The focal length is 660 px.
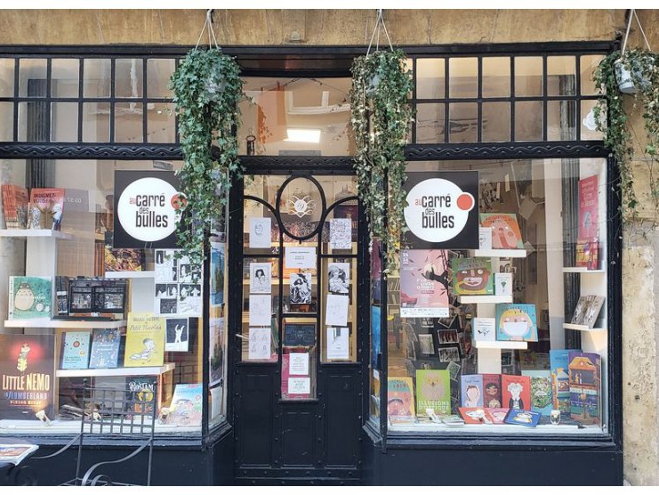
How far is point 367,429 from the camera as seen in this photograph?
5026 mm

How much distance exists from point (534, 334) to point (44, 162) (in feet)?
12.9

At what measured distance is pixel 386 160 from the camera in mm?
4573

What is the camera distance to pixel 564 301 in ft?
16.3

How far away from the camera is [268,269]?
5.27 m

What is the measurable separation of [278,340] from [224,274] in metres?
0.69

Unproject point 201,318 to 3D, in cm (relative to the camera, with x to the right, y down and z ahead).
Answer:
(-96, 53, 492)

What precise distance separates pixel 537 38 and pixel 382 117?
1.33m

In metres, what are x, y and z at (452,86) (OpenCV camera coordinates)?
(0.91, -1.20, 4.89)

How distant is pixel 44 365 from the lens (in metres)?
4.94

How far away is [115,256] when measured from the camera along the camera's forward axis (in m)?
4.94

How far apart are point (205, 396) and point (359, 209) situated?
1.85 meters

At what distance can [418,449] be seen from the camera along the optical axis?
474 cm

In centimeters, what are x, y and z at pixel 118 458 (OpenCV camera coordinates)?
(-153, 153, 473)

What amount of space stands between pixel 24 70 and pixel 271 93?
73.4 inches

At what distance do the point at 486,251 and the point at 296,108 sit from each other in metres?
1.88

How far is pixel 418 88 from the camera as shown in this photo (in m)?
4.89

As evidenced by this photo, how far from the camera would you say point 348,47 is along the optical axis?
4818 millimetres
